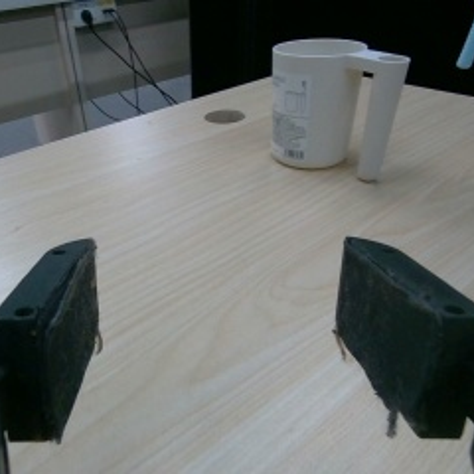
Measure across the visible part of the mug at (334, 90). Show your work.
Actual span ~ 10.9 cm
Endpoints: (320, 166), (344, 40)
Span in the image = sqrt((344 - 320)**2 + (166 - 40)**2) = 128 px
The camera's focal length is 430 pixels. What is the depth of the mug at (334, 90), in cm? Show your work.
Distance = focal length * actual span / span in the image = 430 * 10.9 / 128 = 36.6 cm
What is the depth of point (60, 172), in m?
0.404
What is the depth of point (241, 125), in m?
0.483
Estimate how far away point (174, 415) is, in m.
0.188
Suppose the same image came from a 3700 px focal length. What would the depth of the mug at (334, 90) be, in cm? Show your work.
Distance = focal length * actual span / span in the image = 3700 * 10.9 / 128 = 315.1 cm
